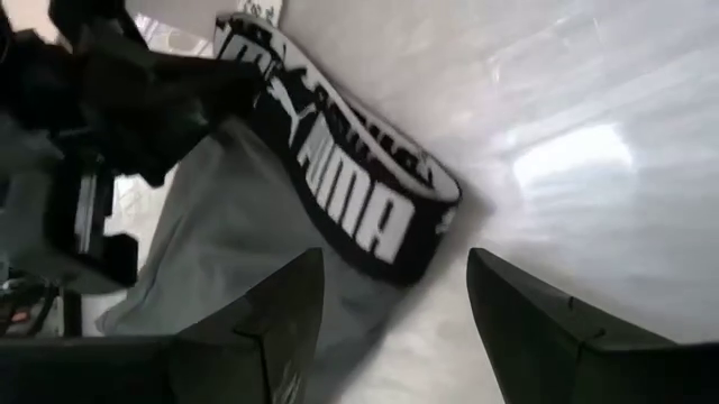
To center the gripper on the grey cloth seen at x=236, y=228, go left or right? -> Hmm, left.
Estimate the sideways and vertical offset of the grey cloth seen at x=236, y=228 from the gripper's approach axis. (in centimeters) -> It's 8.2 centimeters left and 3.1 centimeters down in the gripper's frame.
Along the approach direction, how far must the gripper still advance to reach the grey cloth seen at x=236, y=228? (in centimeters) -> About 9.5 centimeters.
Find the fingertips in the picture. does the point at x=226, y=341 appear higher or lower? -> In the picture, the point at x=226, y=341 appears lower than the fingertips.
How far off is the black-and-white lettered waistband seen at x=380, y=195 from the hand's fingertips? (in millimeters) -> 34 millimeters from the fingertips.
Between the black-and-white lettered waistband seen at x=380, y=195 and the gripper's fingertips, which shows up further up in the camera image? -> The black-and-white lettered waistband seen at x=380, y=195 is further up in the camera image.
